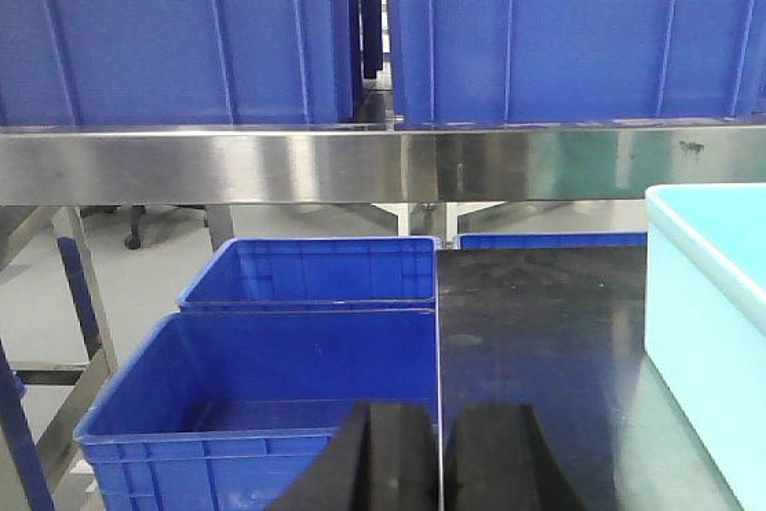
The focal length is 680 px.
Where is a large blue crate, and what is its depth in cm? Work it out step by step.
Location: (485, 61)
Edge pixels: (391, 61), (765, 61)
Span in the image = 765 − 391 = 374 px
Real span ≈ 32.7 cm
Distance from the camera = focal length × real span ÷ span in the image = 680 × 32.7 ÷ 374 = 59.5 cm
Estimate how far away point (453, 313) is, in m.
0.474
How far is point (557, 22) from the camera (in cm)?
58.4
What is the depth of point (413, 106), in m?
0.616
